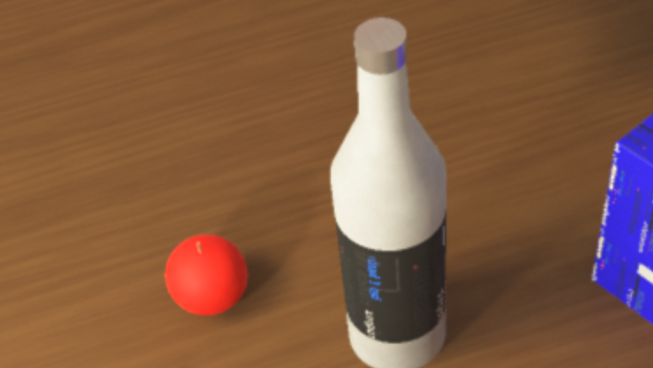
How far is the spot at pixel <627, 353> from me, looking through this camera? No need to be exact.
84 cm
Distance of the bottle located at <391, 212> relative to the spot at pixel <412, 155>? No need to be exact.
4 cm
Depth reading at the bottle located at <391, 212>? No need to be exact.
70 cm
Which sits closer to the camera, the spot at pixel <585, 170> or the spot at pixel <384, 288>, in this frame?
the spot at pixel <384, 288>
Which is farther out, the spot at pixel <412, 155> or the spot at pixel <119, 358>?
the spot at pixel <119, 358>
